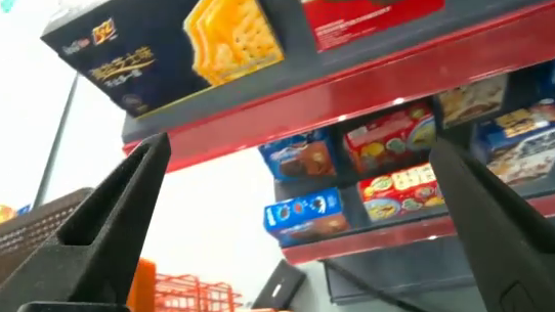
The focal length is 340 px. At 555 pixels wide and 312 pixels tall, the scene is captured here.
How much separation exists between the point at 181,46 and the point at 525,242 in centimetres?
24.8

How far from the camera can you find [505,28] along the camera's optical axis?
0.750 ft

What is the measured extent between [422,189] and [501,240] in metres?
0.461

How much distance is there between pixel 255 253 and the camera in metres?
1.156

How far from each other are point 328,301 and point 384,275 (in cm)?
18.7

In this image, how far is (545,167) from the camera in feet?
1.622

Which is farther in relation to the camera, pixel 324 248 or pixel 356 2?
pixel 324 248

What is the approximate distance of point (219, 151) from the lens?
0.304 meters

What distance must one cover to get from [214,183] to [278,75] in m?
1.155

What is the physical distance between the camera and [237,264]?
115.9 centimetres

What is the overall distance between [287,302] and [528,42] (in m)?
0.948

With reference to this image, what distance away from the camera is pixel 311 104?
27.0 centimetres

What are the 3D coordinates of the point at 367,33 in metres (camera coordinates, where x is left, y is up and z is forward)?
(-0.067, 0.092, 0.256)

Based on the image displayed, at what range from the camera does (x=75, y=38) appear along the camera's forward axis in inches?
9.66

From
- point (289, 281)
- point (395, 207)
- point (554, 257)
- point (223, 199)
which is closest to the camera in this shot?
point (554, 257)

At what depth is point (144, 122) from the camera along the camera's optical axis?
12.27 inches

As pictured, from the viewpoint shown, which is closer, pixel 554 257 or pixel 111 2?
pixel 554 257

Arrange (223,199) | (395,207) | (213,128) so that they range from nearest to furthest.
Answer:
(213,128), (395,207), (223,199)

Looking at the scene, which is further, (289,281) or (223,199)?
(223,199)

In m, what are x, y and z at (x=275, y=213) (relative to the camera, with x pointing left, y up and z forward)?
(0.003, -0.098, 0.570)

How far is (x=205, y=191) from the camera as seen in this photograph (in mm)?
1379

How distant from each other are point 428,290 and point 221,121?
84.1cm

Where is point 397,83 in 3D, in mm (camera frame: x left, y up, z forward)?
(-91, 55, 255)
